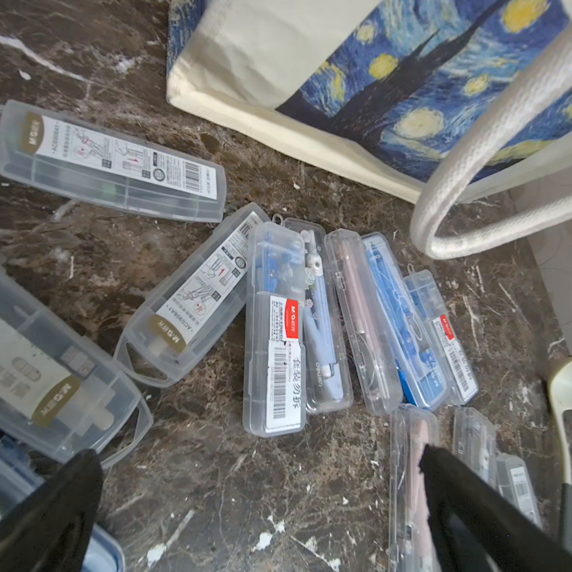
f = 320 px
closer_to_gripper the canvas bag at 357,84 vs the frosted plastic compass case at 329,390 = The frosted plastic compass case.
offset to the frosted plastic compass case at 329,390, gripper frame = Right by 4.8 cm; down by 7.4 cm; forward by 10.6 cm.
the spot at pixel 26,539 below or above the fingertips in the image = Below.
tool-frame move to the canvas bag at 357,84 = Right by 6.2 cm; up by 10.3 cm; forward by 17.2 cm.
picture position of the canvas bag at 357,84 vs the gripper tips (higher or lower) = Higher.
